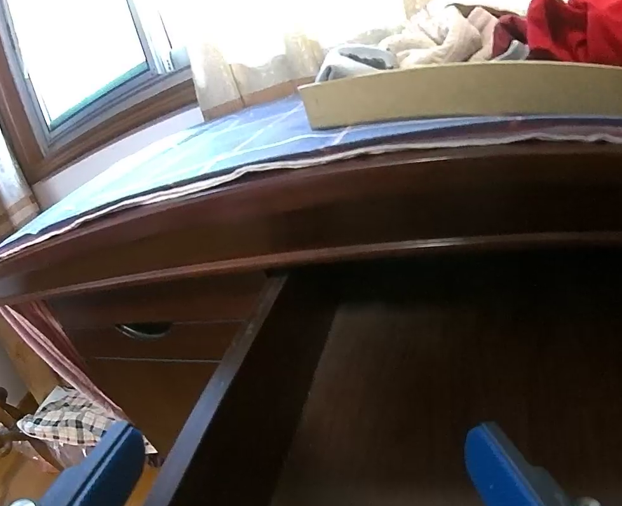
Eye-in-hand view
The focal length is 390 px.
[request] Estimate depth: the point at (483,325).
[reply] 10.6 inches
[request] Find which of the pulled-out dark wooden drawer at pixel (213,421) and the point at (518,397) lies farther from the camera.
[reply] The point at (518,397)
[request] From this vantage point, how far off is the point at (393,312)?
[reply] 12.2 inches
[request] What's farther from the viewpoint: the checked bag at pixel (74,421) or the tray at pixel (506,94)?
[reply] The checked bag
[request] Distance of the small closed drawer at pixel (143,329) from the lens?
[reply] 13.7 inches
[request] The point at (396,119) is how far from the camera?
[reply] 8.8 inches
